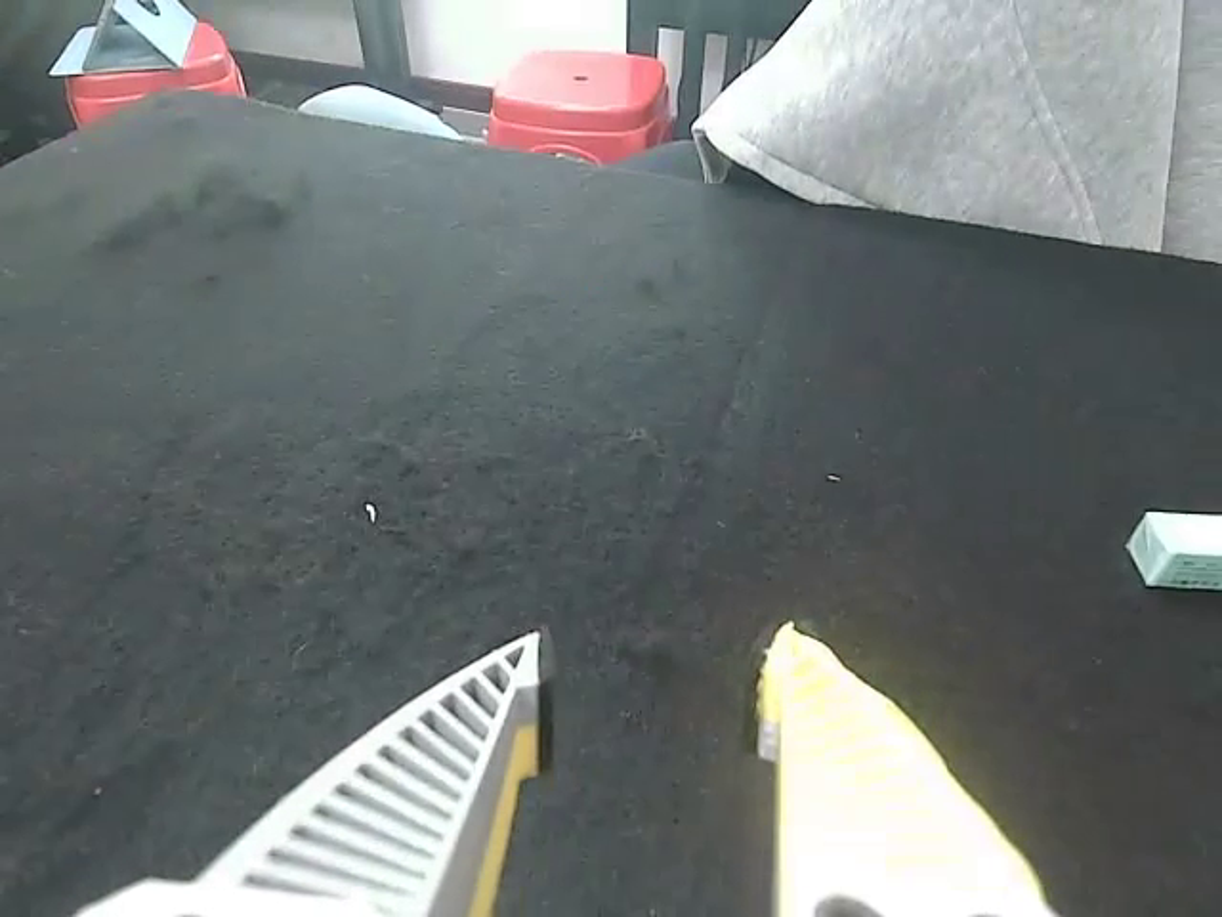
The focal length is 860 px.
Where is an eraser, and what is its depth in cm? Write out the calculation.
Pixel: (1175, 549)
Edges: (1173, 512), (1173, 589)
Size in the image = 589 - 512 = 77 px
Actual size: about 2.1 cm
Depth = focal length * actual size / size in the image = 860 * 2.1 / 77 = 23.5 cm
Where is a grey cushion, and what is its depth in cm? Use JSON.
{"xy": [1014, 96], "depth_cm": 36.1}
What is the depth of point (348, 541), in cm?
25.0
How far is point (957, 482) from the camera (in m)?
0.27
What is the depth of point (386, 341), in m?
0.31
